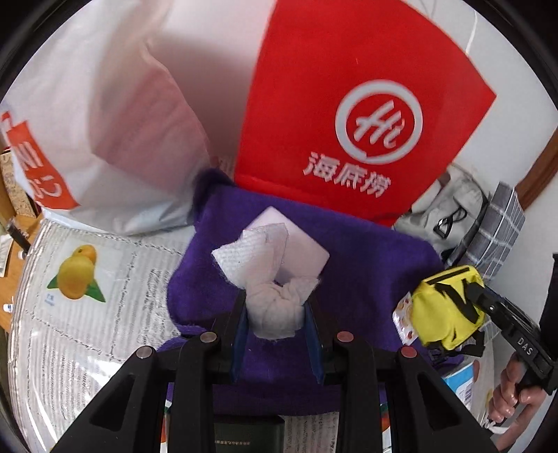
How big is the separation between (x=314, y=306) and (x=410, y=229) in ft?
0.929

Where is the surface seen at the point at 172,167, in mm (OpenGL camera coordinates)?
(-87, 64, -160)

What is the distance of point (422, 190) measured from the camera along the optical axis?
8.40 inches

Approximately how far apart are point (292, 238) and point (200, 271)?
9.2 centimetres

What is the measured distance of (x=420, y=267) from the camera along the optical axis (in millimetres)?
267

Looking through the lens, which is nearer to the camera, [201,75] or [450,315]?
[450,315]

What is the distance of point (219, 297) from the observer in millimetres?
172

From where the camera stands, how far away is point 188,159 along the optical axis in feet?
0.572

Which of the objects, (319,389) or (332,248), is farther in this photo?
(332,248)

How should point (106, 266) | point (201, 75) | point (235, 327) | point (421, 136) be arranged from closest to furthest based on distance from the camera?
1. point (235, 327)
2. point (421, 136)
3. point (106, 266)
4. point (201, 75)

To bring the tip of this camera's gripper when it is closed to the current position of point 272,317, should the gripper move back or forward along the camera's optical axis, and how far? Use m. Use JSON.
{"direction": "back", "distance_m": 0.023}

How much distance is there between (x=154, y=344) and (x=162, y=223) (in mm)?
118

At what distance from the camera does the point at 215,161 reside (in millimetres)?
213

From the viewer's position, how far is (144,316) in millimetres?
166

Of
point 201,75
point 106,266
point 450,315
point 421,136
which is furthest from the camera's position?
point 201,75

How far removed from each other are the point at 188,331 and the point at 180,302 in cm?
2.4

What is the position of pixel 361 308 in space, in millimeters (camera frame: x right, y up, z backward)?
(101, -78, -230)

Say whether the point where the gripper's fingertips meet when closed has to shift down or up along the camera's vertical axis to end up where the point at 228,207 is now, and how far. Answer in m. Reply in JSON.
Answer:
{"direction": "up", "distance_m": 0.069}

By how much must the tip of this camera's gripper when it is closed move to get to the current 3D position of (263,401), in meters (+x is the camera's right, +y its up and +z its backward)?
(-0.009, -0.092, -0.006)

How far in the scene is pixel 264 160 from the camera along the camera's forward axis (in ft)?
0.656

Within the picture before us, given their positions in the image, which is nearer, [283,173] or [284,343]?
[284,343]

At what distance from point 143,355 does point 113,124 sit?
120 mm

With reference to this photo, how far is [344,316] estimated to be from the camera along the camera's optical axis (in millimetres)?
219

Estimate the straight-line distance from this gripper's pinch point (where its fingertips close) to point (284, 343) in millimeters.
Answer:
81

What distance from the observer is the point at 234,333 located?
80 mm

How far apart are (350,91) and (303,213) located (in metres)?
0.140

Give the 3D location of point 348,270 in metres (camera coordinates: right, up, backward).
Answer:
(0.089, -0.035, -0.250)
